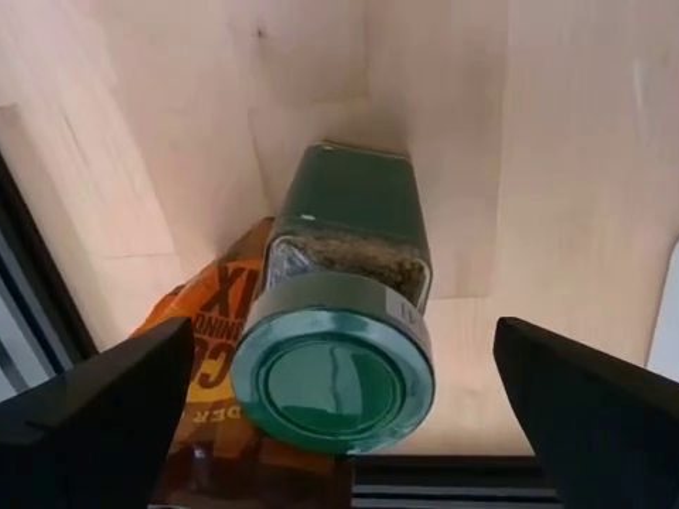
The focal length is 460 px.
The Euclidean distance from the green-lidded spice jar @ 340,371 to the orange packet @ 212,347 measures 6 cm.
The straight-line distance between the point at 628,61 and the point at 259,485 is 17 cm.
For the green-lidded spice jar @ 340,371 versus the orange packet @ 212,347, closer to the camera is the green-lidded spice jar.
